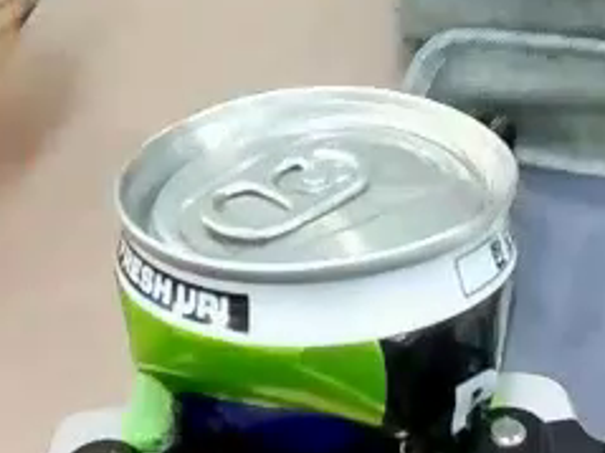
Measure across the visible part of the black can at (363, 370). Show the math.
Real span ~ 4.4 cm
Edge pixels: (140, 370), (494, 370)
Span in pixels = 494 - 140 = 354 px
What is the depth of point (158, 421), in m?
0.107
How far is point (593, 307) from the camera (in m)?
0.464
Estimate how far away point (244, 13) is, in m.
0.672
